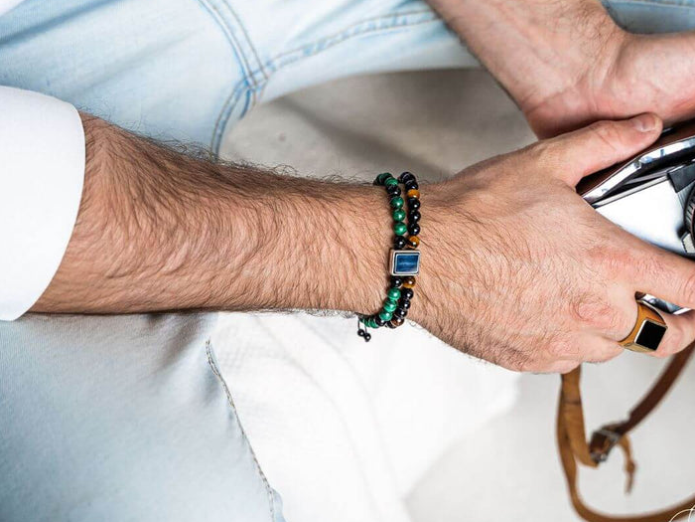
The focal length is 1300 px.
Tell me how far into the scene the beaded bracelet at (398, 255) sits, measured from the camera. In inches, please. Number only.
23.2

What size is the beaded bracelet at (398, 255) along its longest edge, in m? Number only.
0.072

